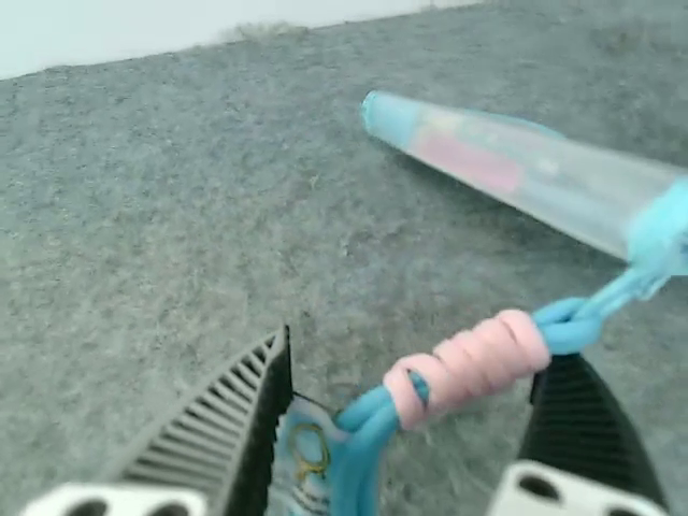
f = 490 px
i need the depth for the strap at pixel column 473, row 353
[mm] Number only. 113
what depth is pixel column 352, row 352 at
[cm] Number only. 20.9
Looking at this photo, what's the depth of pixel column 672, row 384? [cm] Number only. 19.7
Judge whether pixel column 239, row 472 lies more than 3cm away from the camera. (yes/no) Yes
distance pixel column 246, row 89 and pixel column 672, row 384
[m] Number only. 0.258
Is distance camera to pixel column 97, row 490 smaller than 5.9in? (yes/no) Yes
